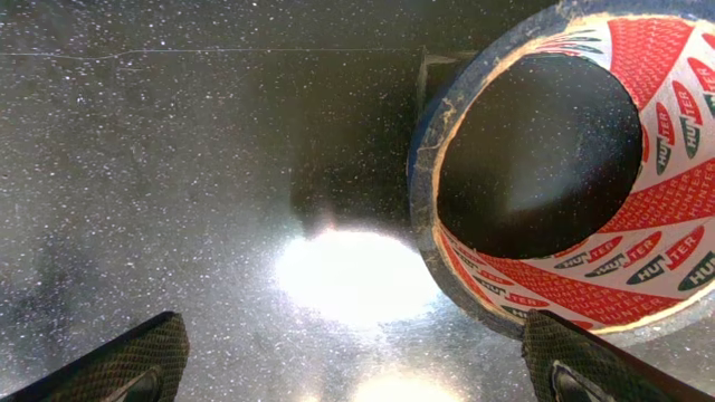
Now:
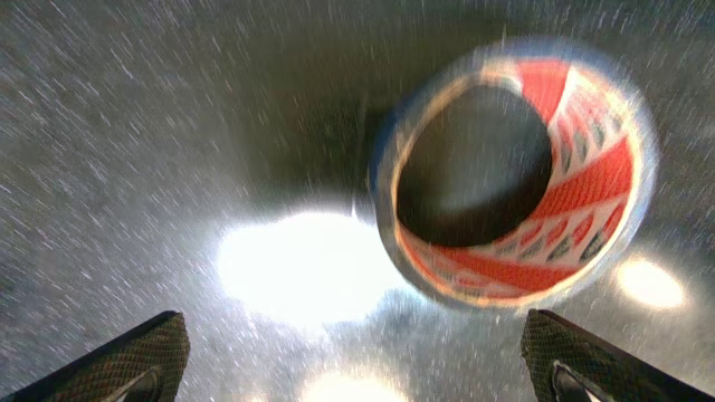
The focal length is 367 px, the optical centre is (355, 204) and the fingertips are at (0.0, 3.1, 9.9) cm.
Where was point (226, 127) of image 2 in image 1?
[266, 96]
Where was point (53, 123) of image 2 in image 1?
[93, 103]
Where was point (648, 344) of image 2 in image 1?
out of view
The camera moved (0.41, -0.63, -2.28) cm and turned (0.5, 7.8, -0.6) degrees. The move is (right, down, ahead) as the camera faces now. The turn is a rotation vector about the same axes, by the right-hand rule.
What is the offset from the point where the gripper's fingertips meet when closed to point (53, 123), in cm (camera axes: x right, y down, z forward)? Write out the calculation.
Same point in image 1: (93, 103)
Lens distortion: small
With the camera's turn undone = (93, 103) rotated by (-0.5, -7.8, 0.6) degrees = (11, 91)
Shift in x = 11 − 53 = -42 px
Pixels from centre = 11 − 355 = -344 px
Depth = (focal length × move right − pixels from centre × move ahead) ÷ shift = (367 × 0.41 − (-344) × (-2.28)) ÷ (-42) = (150.47 − 784.32) ÷ (-42) = -633.85 ÷ (-42) = 15.1 cm
Right of the camera ≈ -12.6 cm
Down from the camera ≈ -3.4 cm
From the fingertips = (right, down, depth) − fingertips = (-12.6, -3.4, 15.1) − (0.0, 3.1, 9.9) = (-12.6, -6.5, 5.2) cm
If I closed now, would that point be between the fingertips? no
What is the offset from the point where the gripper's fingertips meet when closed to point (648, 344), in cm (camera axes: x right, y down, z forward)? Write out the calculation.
Same point in image 1: out of view, so can't triangulate
Depth by eye ≈ 18.1 cm
Right of the camera ≈ 14.6 cm
Down from the camera ≈ 7.0 cm
From the fingertips = (right, down, depth) − fingertips = (14.6, 7.0, 18.1) − (0.0, 3.1, 9.9) = (14.6, 3.9, 8.2) cm
If I closed now, would that point be between the fingertips? no
